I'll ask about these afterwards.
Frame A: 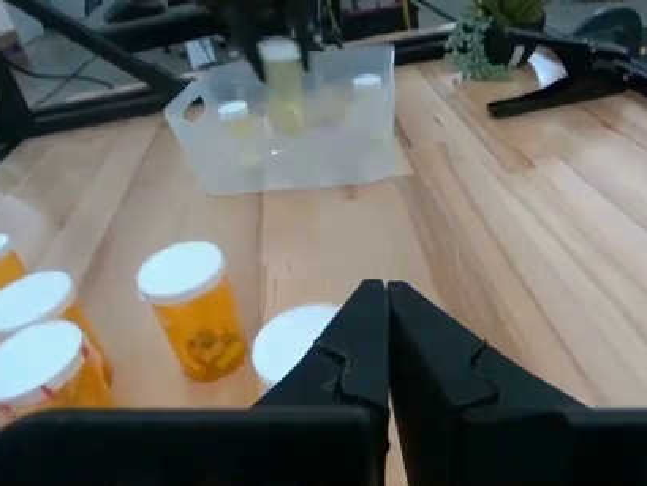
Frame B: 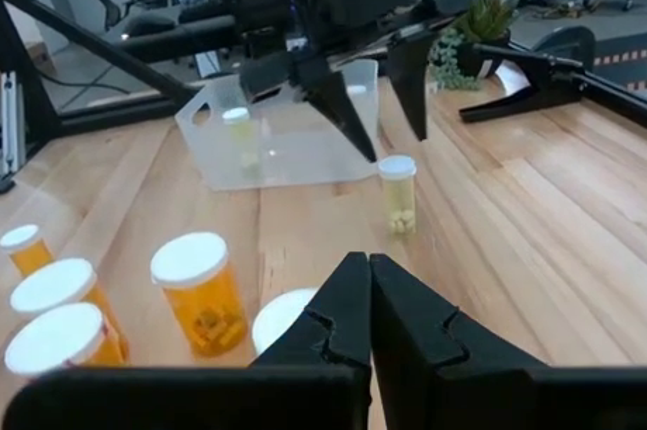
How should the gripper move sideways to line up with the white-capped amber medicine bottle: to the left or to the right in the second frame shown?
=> left
